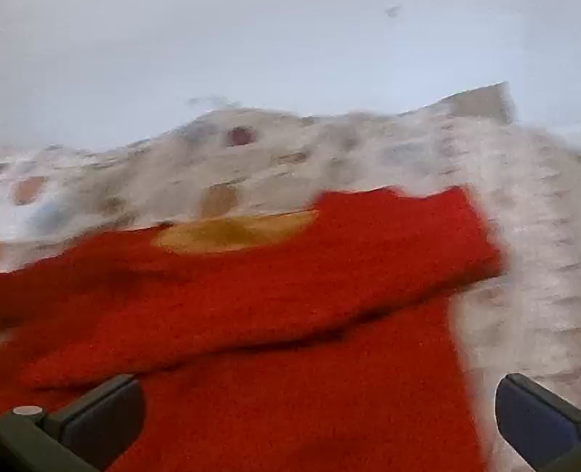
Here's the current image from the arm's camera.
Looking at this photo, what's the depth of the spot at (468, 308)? 34.8 centimeters
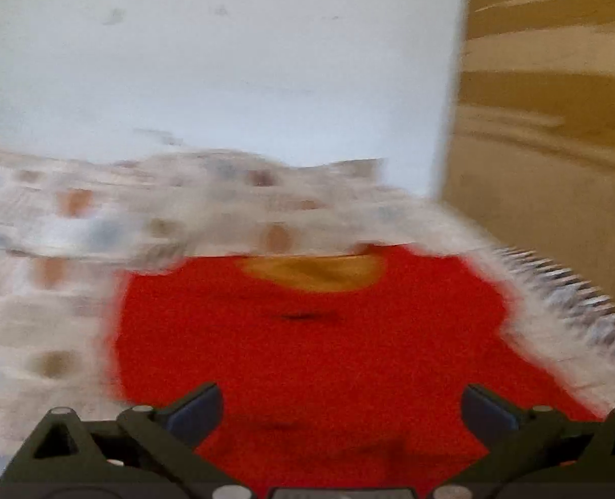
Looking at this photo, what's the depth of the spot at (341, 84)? 134.6 centimeters
